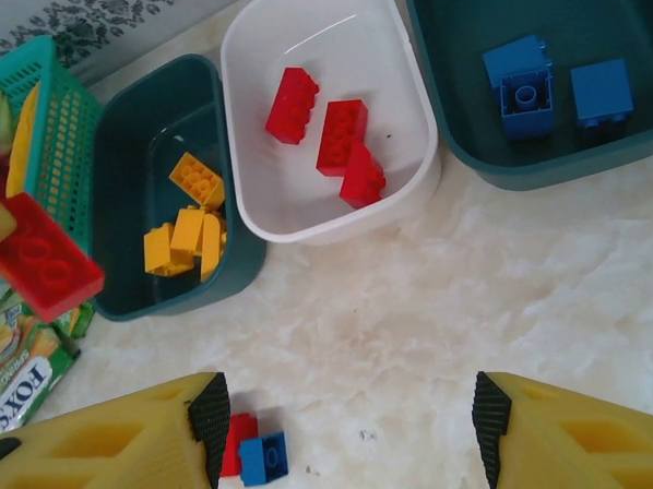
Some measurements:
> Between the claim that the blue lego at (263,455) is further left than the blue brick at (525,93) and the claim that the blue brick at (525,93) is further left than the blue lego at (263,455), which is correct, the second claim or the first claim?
the first claim
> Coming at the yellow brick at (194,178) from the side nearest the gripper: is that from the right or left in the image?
right
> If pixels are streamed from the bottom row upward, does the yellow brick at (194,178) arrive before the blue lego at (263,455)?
no
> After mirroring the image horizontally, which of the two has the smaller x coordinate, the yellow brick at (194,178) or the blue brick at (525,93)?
the blue brick
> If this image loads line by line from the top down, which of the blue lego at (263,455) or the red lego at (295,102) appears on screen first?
the red lego
